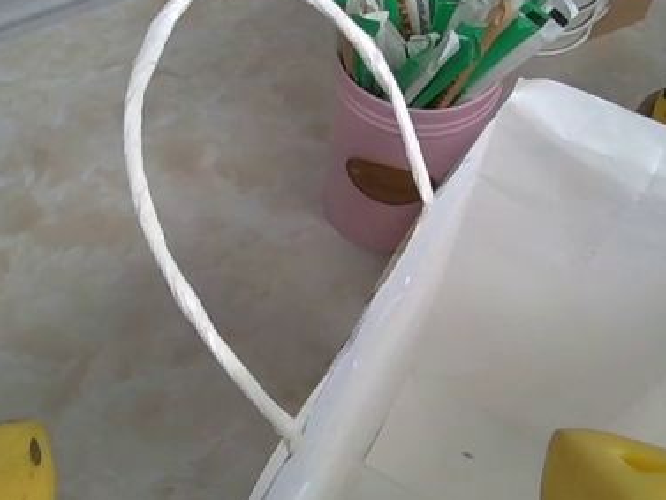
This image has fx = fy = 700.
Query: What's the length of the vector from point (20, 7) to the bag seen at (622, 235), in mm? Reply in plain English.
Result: Roughly 597 millimeters in a straight line.
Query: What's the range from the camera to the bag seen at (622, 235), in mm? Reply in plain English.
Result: The depth is 272 millimeters.
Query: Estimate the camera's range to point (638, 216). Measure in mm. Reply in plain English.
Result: 259 millimeters from the camera.
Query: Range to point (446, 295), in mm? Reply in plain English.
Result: That's 374 millimeters.
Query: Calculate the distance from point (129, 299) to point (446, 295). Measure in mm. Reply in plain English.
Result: Straight line: 232 millimeters.
